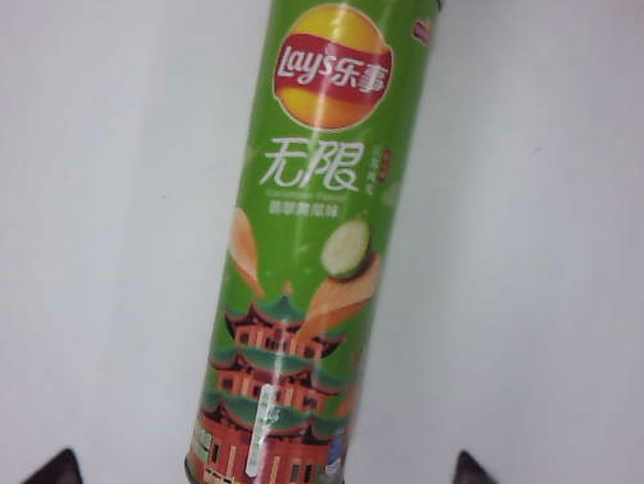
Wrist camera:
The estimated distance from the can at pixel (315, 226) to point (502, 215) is 10.2 centimeters.
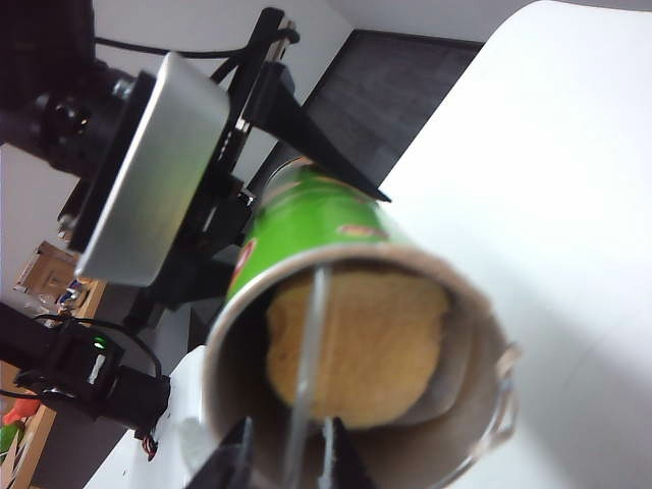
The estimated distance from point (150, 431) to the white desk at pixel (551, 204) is 47.5 centimeters.
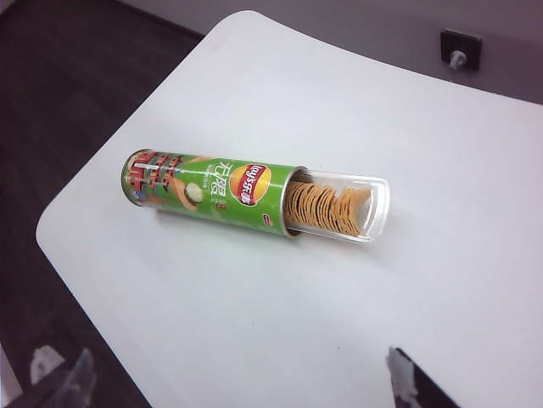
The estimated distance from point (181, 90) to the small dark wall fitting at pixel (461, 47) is 62.1 centimeters.
